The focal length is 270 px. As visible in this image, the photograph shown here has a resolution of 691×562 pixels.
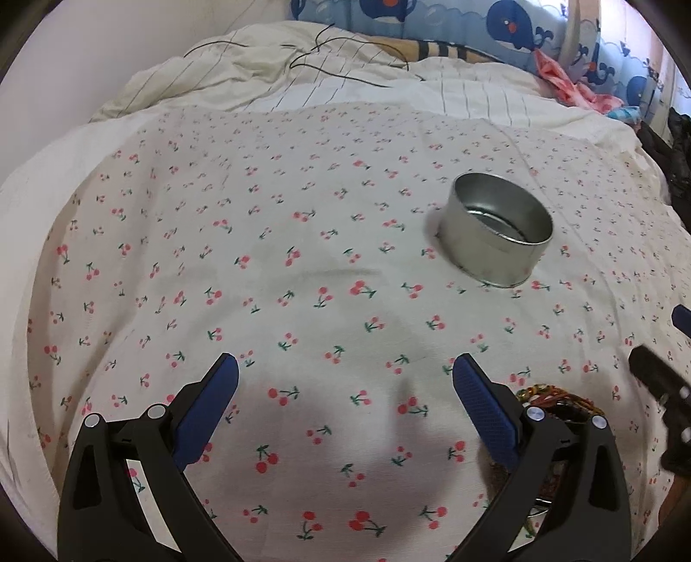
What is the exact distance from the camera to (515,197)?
0.21 meters

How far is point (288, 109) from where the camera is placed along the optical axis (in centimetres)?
43.6

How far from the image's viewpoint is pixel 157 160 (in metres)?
0.26

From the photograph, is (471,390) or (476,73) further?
(476,73)

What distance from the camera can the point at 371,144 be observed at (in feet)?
1.02

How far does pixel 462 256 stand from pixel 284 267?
14.1 centimetres

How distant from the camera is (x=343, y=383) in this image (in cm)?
15.6

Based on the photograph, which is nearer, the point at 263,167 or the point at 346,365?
the point at 346,365

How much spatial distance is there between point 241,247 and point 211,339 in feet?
0.27

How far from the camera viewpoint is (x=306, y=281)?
19.7cm

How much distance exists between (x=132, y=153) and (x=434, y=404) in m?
0.40

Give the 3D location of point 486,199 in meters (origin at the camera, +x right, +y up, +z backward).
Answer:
(0.142, 0.081, -0.229)

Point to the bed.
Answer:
(181,242)

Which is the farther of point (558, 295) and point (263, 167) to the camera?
point (263, 167)

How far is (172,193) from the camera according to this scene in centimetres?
26.1

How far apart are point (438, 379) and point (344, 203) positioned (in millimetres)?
170

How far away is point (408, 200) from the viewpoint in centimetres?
25.0

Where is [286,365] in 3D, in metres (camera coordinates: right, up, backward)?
(-0.037, -0.054, -0.163)
